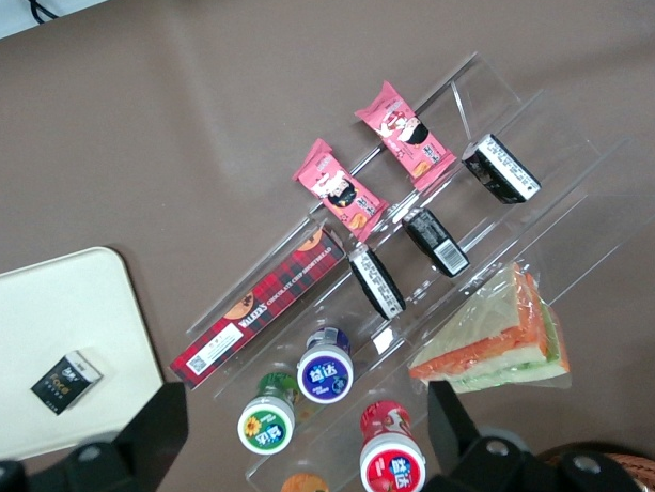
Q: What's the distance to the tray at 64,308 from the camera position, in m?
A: approximately 0.59 m
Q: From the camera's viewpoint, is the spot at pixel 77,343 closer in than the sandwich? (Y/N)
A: N
